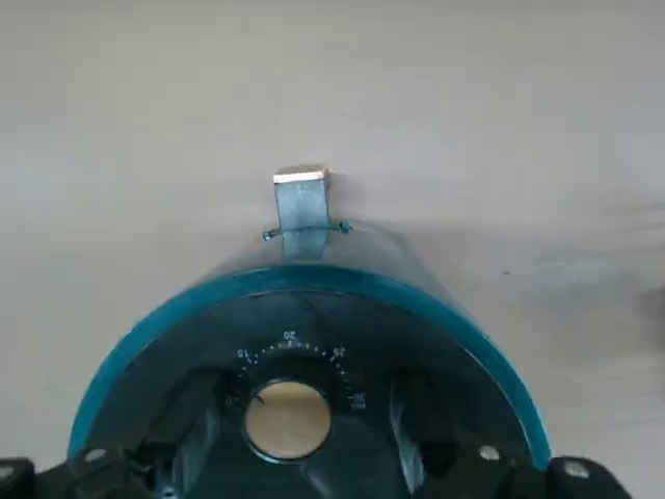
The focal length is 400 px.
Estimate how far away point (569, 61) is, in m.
0.383
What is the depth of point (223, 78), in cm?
39.6
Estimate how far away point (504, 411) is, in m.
0.162
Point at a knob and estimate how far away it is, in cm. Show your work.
Pixel: (288, 417)
Edges: (244, 420), (330, 420)
Size in the image = 330 − 244 = 86 px
Real size ≈ 3.1 cm
Distance = focal length × real size / size in the image = 400 × 3.1 / 86 = 14.4 cm
